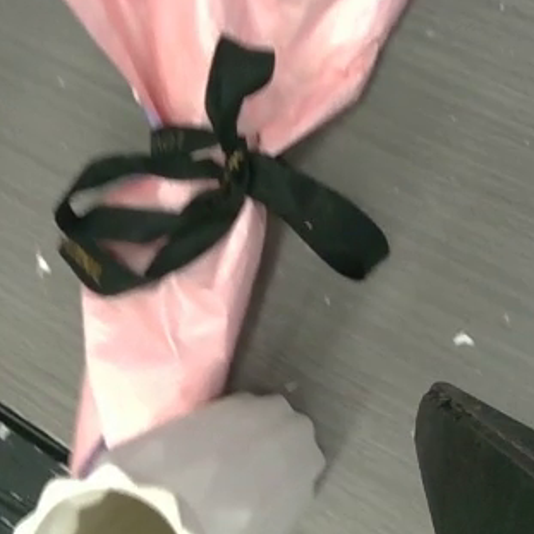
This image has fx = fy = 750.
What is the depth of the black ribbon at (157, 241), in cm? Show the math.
Actual size ≈ 13.5 cm
Edge pixels: (86, 285), (283, 163)
Size in pixels = √((283 - 86)² + (285 - 163)²) = 232 px
Distance from the camera = focal length · actual size / size in pixels = 750 · 13.5 / 232 = 43.6 cm
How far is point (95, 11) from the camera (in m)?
0.403
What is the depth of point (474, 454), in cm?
11.8
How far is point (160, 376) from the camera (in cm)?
42.8
